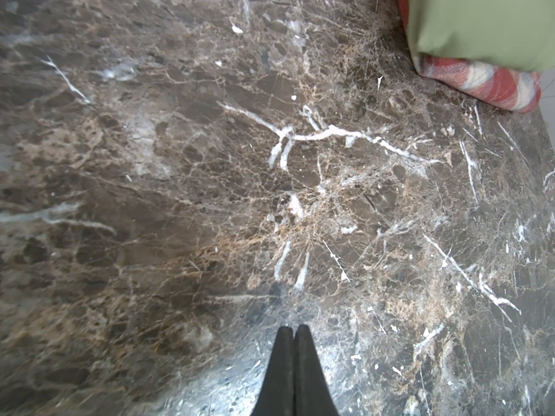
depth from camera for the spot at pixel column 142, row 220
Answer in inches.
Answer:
Roughly 4.9 inches.
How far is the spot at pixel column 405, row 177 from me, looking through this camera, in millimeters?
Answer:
208 millimeters, roughly.
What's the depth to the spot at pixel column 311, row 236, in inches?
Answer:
Looks like 6.3 inches.
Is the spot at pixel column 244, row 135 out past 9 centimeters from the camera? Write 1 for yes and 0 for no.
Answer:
1
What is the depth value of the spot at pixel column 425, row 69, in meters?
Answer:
0.233 meters or so.
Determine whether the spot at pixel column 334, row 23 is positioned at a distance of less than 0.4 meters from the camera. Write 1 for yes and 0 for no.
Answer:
1
